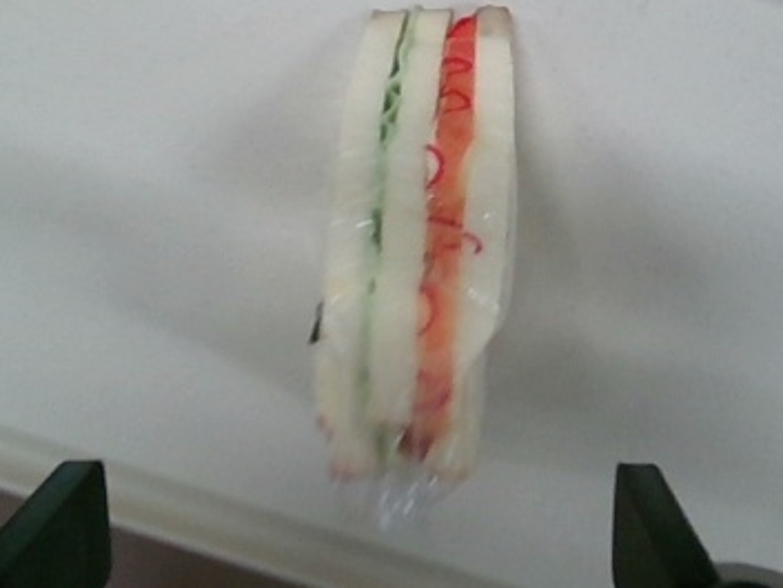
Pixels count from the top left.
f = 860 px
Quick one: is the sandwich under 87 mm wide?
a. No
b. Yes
b.

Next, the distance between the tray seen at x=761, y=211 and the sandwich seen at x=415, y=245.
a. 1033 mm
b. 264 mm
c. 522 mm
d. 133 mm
d.

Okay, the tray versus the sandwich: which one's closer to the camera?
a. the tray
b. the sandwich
b.

